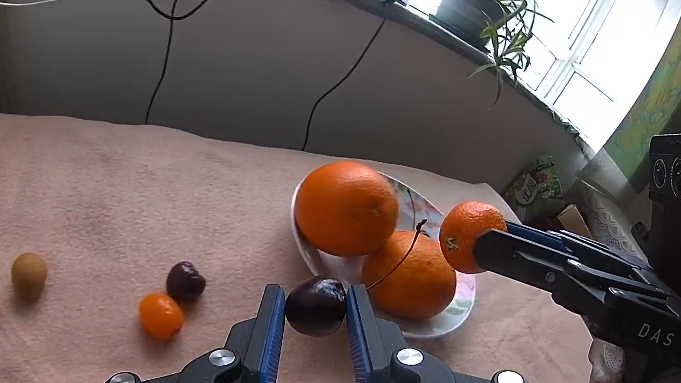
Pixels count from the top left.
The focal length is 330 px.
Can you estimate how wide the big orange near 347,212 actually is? Maybe 67 mm.
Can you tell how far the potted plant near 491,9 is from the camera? I'd say 440 mm.
